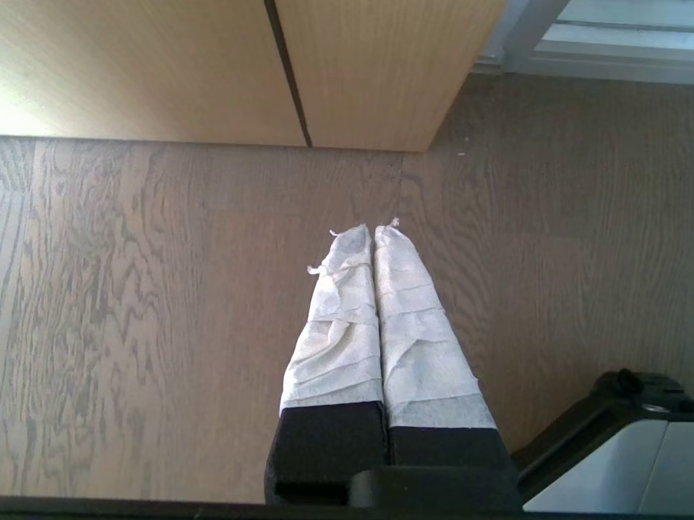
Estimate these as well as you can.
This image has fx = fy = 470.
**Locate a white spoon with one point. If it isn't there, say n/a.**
n/a

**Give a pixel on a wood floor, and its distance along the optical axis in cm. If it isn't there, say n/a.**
(76, 289), 61.9 cm

